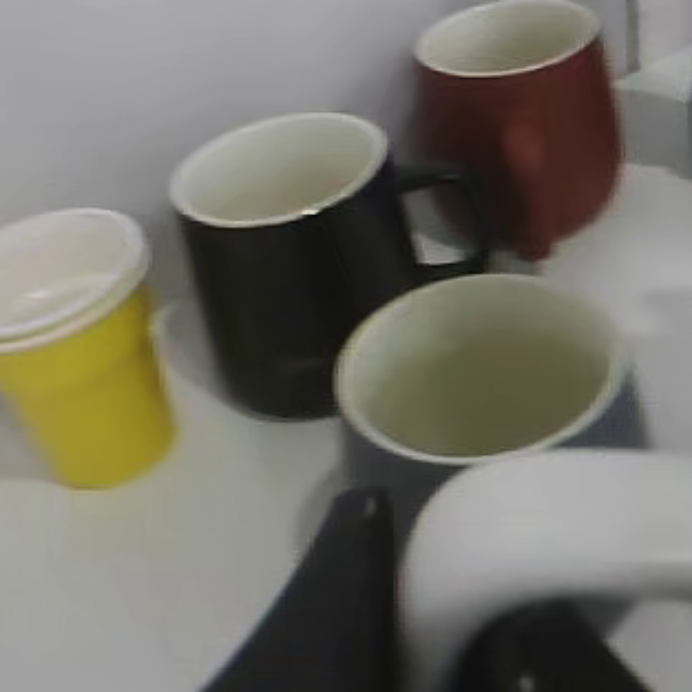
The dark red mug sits 17.5 in from the camera.
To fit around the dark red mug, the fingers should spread 3.5 in.
